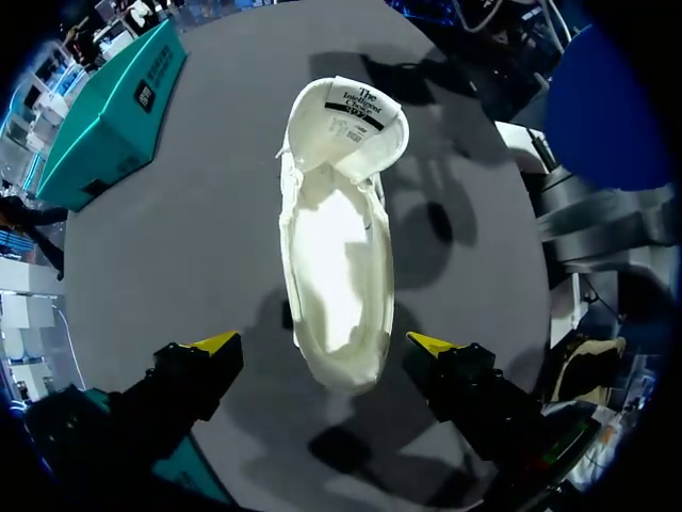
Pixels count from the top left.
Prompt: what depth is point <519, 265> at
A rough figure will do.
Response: approx. 10 in

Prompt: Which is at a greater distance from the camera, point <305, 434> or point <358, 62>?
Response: point <358, 62>

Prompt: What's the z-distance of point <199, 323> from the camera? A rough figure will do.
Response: approx. 9 in

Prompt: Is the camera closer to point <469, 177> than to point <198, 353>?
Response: no

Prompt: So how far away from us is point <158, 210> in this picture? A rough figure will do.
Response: approx. 10 in

